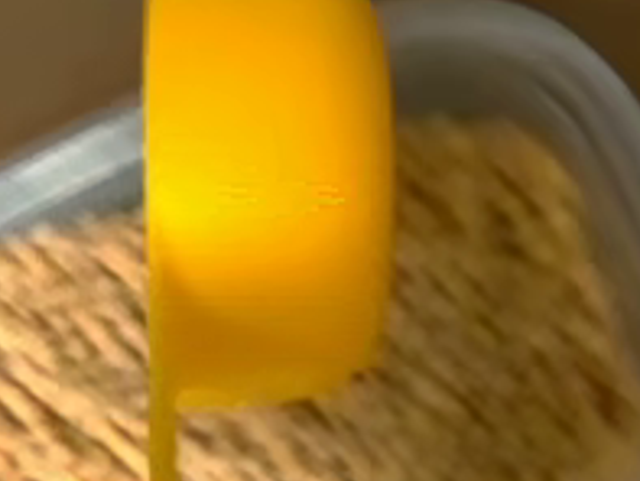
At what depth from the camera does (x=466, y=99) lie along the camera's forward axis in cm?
23.2

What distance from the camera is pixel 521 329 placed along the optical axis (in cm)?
22.8

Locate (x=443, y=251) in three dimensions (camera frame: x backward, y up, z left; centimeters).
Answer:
(-23.7, -0.3, -2.6)

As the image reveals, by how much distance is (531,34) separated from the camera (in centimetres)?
20.9

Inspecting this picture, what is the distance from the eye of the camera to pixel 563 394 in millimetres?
221

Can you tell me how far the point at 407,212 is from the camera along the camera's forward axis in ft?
0.790

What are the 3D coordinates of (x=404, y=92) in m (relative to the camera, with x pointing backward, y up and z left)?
(-0.234, 0.031, -0.017)

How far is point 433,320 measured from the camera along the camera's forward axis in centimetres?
23.3

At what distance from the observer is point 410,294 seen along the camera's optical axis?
0.236 m

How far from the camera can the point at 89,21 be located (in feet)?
1.043

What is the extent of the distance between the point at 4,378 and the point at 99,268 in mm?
33

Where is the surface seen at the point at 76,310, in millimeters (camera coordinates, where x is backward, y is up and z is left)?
(-225, -15, 53)

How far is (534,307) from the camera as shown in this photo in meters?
0.229
